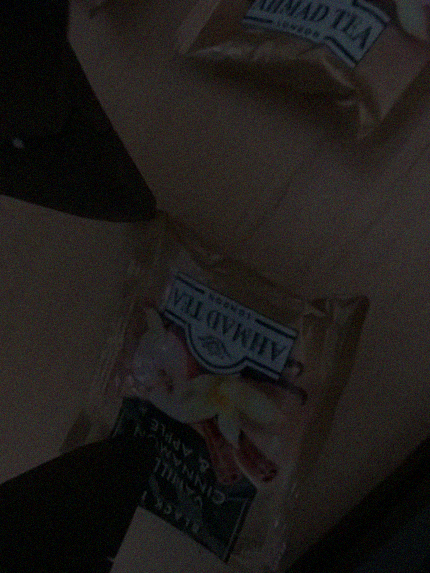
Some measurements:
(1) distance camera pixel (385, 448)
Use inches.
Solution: 3.1
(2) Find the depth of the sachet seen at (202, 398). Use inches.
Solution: 3.4
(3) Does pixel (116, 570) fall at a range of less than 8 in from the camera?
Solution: Yes
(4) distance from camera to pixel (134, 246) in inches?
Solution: 3.9
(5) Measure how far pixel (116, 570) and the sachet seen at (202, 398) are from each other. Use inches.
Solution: 2.0
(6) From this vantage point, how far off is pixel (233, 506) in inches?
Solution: 3.3
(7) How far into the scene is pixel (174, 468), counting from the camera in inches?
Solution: 3.5
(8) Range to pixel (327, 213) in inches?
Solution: 3.3
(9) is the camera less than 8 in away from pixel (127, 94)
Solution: Yes
